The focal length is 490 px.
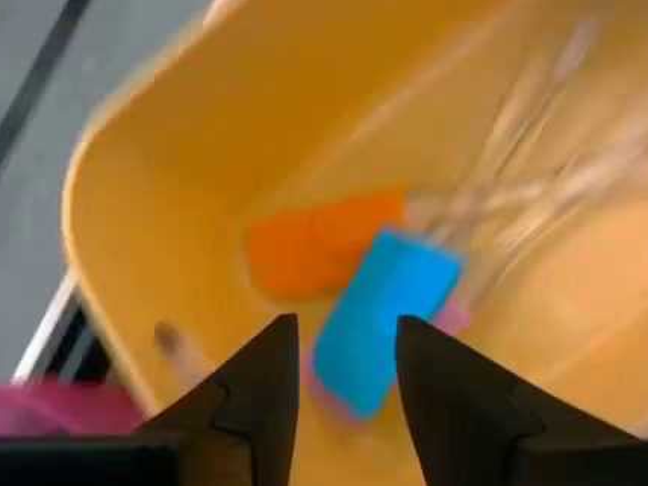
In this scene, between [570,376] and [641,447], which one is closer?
[641,447]

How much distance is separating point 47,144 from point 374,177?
1.369 m

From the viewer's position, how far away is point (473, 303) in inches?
6.59

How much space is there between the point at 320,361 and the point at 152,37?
51.87 inches

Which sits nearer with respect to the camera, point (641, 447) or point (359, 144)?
point (641, 447)

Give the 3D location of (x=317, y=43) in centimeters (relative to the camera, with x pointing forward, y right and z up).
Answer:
(14.9, -0.2, 6.0)

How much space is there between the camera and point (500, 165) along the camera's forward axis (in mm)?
173

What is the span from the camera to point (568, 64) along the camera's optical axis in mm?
172

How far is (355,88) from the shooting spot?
17.5 centimetres

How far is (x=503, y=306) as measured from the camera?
6.61 inches

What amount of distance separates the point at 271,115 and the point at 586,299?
0.394 ft

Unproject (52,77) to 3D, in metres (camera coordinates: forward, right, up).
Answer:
(1.321, -0.752, 0.456)

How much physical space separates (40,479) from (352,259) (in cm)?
13.9

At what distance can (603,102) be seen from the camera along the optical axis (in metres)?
0.170

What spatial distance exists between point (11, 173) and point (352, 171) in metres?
1.432

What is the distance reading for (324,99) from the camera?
0.556 feet

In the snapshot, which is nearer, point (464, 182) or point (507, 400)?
point (507, 400)

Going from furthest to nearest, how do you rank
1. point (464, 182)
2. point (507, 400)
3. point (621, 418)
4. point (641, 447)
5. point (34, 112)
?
point (34, 112), point (464, 182), point (621, 418), point (507, 400), point (641, 447)

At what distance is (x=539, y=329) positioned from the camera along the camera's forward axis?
6.55 inches

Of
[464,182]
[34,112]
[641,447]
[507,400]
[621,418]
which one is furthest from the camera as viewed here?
[34,112]

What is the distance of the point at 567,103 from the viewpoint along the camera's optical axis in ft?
0.560

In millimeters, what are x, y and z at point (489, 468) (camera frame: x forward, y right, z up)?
(64, 22, -29)
